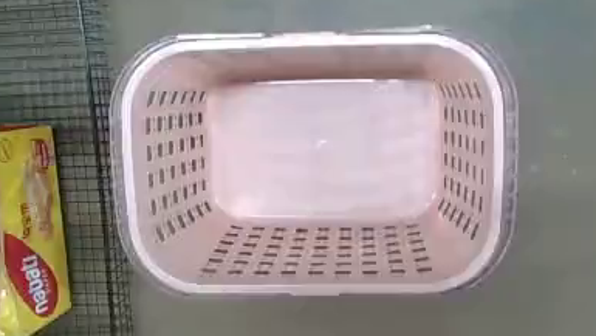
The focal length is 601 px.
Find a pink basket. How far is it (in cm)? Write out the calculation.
Location: (312, 271)
Endpoints: (112, 166), (516, 160)
Span in pixels = sqrt((516 - 112)^2 + (166 - 160)^2) = 404 px
Real span: about 29.9 cm
Distance = focal length * real span / span in pixels = 601 * 29.9 / 404 = 44.5 cm
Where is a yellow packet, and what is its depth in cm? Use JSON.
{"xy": [14, 240], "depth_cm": 56.4}
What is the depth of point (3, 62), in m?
0.619
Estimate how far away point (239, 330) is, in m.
0.649
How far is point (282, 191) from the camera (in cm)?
61.8
